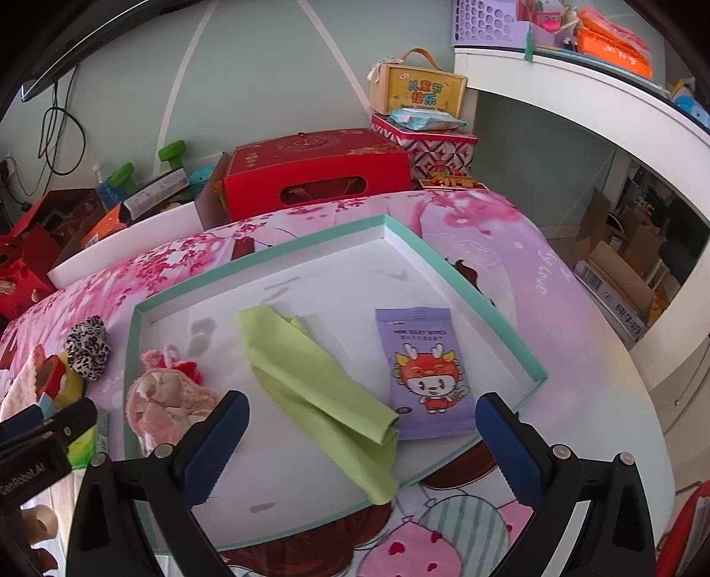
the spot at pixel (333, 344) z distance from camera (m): 0.21
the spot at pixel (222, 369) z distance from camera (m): 0.20
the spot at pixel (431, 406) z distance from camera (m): 0.16
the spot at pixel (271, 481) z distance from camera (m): 0.14
